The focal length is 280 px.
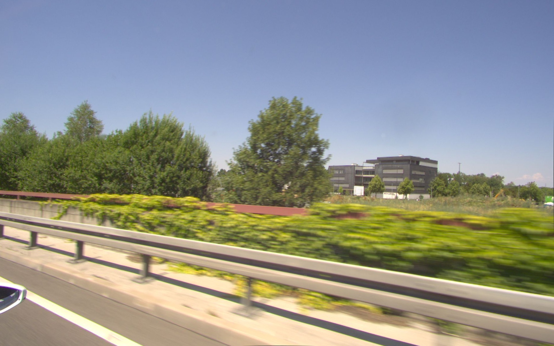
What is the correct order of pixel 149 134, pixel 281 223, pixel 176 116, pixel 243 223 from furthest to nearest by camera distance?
pixel 176 116
pixel 149 134
pixel 243 223
pixel 281 223

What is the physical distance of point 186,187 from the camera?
1814cm

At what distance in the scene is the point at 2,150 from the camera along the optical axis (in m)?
26.5

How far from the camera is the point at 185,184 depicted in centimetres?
1846

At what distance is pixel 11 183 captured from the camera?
26752mm

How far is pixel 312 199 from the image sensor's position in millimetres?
15151

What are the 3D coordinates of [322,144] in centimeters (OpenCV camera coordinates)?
(253, -181, 1585)

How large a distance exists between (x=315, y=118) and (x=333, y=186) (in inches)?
148

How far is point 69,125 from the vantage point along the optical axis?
89.3 ft

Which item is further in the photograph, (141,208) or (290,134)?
(290,134)

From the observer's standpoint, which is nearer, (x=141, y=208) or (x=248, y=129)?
(x=141, y=208)

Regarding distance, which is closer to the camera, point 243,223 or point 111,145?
point 243,223

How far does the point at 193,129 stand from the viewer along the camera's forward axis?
69.7ft

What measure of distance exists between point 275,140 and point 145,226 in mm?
11004

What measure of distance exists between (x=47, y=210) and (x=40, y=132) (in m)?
28.7

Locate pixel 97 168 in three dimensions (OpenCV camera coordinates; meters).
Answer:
(-12.67, -0.66, 19.93)

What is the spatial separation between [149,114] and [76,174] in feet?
20.8

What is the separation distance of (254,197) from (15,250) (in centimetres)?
1015

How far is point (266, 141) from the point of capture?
1520cm

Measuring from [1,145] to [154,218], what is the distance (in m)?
32.7

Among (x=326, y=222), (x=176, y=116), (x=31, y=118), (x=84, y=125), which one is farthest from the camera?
(x=31, y=118)

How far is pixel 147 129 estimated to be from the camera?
63.9 ft

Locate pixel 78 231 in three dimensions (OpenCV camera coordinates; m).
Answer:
(-3.73, 0.96, 5.31)
